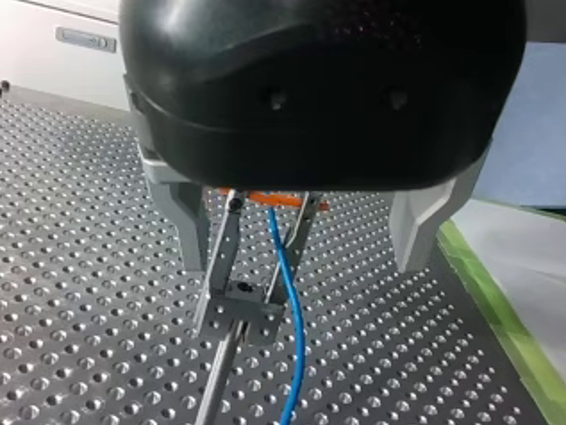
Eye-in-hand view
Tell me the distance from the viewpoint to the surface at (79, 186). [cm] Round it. Roughly 50 centimetres.
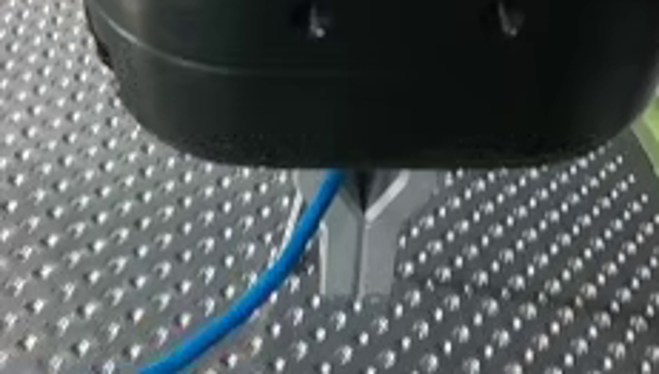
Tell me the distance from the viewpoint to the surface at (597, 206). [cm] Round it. Roughly 52 centimetres.
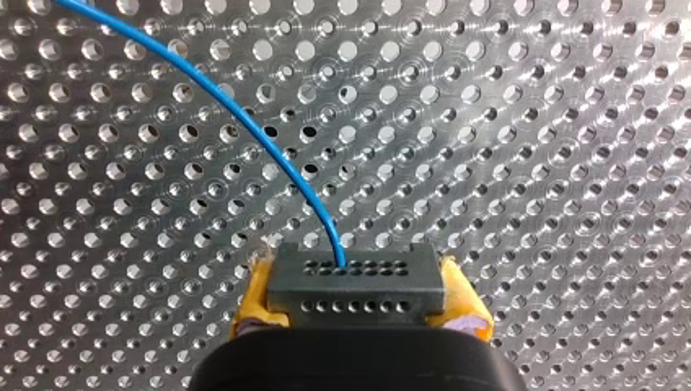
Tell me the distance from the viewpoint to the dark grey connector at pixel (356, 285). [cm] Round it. Roughly 11 centimetres.
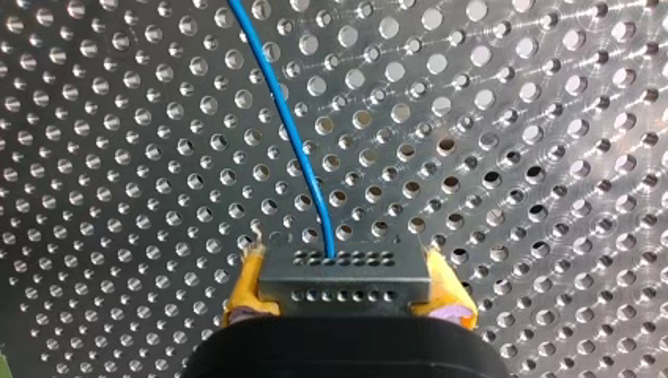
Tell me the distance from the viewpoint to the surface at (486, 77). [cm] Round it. Roughly 22 centimetres.
